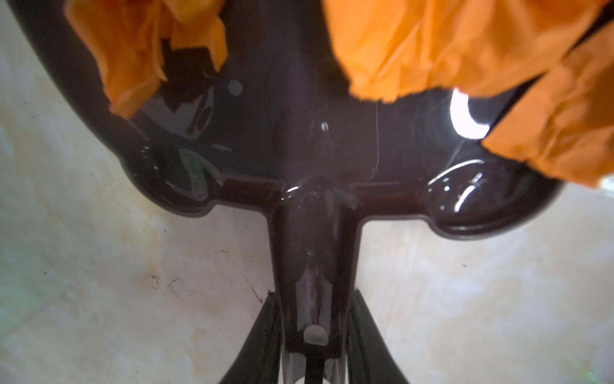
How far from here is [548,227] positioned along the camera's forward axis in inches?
2.95

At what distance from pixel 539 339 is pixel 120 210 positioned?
0.196 metres

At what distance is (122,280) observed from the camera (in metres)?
0.119

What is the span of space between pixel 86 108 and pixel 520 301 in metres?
0.175

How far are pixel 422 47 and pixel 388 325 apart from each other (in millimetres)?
108

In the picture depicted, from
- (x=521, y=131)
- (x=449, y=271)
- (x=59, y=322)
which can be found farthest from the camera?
(x=59, y=322)

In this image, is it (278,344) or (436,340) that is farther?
(436,340)

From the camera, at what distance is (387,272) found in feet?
0.299

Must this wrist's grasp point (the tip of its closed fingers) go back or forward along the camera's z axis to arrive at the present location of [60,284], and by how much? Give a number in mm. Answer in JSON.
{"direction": "forward", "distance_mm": 34}

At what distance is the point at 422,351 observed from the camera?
106mm

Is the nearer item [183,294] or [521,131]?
[521,131]

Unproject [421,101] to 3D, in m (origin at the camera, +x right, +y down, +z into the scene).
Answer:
(0.032, -0.022, 0.061)

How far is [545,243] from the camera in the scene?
3.04 inches

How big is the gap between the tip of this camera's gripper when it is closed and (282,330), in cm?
2.3

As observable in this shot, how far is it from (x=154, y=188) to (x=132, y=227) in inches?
1.75

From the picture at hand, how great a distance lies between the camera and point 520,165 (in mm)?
64

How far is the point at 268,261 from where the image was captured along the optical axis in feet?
0.321

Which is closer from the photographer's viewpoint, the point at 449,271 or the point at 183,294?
the point at 449,271

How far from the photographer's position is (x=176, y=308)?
4.77 inches

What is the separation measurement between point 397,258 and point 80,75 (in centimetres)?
12.4

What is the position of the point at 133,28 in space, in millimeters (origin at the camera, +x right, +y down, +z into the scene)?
(-46, -38, 55)

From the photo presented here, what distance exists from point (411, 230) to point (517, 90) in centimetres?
5.0

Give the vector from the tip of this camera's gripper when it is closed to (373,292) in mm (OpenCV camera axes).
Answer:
(29, -5, 2)

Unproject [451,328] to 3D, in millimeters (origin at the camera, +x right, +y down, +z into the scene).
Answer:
(65, 62, 98)

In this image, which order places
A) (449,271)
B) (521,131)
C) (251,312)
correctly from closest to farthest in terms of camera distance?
(521,131)
(449,271)
(251,312)

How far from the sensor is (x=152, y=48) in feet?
0.190

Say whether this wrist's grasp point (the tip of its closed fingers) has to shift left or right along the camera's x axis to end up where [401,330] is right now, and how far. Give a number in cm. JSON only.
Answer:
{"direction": "right", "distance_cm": 4.5}
